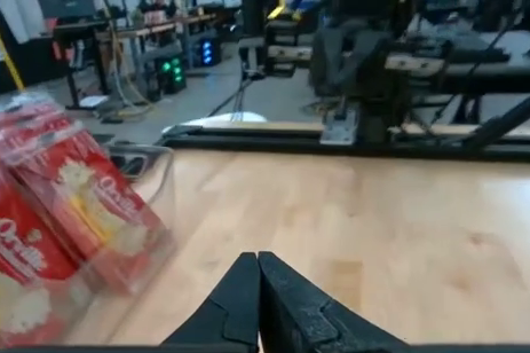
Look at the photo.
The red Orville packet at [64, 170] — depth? 35 centimeters
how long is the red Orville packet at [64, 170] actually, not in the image 18 centimeters
